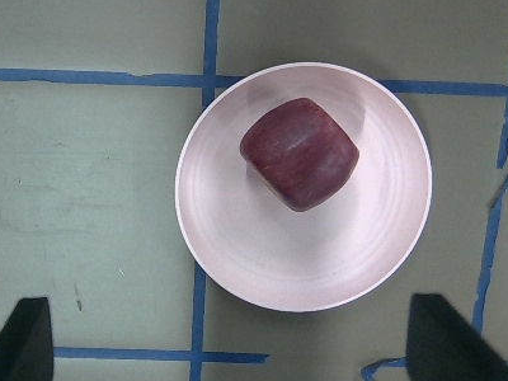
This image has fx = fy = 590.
Moving straight along its axis, the tool tip reaches the level of the apple after 9.9 inches.
Right now, the plate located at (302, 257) is 13.6 inches from the gripper tips.
The lateral offset of the apple from the gripper fingertips is 2.4 inches right.
